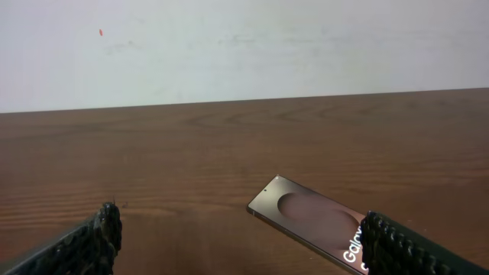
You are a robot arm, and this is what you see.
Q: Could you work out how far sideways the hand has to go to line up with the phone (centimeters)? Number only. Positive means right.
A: 8.3
